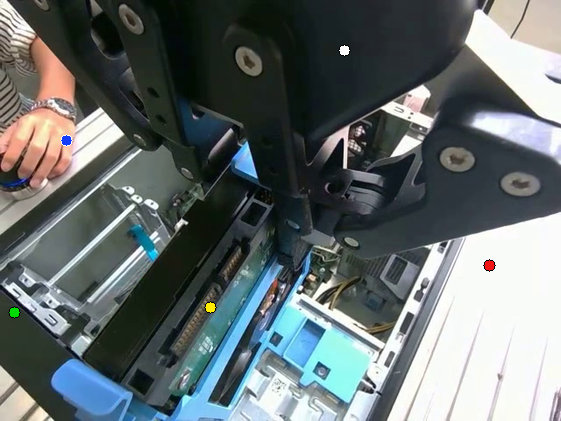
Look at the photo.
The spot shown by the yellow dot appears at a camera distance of 11.0 centimeters.
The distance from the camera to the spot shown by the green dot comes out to 28.1 centimeters.
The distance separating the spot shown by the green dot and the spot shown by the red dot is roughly 55.5 centimeters.
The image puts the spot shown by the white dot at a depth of 6.1 centimeters.
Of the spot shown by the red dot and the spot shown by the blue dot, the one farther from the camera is the spot shown by the blue dot.
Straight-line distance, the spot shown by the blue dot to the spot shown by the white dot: 64.9 centimeters.
